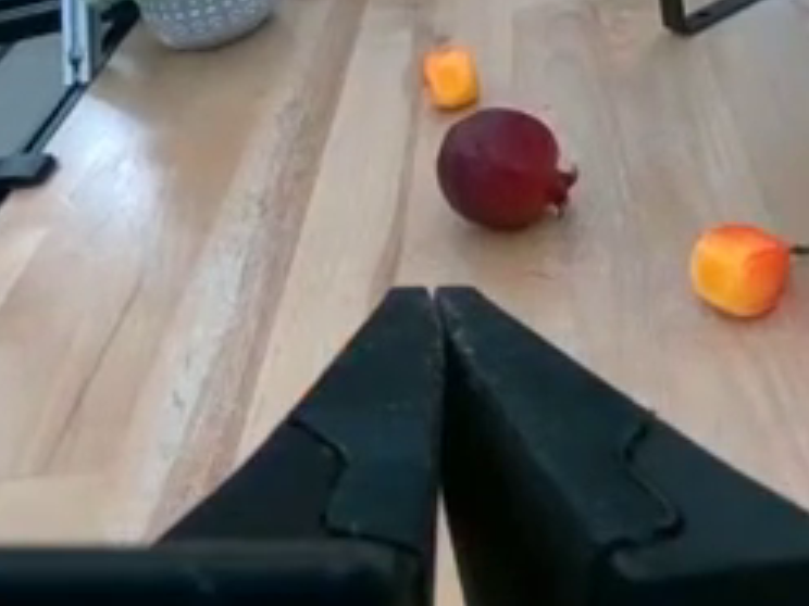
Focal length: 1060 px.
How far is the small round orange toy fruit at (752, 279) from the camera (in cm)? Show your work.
Real span ≈ 2.7 cm
Opposite edges: (744, 316), (763, 233)
Span in pixels = √((763 − 744)² + (316 − 233)²) = 85 px
Distance from the camera = focal length × real span ÷ span in pixels = 1060 × 2.7 ÷ 85 = 33.7 cm
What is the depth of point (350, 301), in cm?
41.1
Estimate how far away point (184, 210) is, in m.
0.51
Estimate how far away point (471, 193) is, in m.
0.41
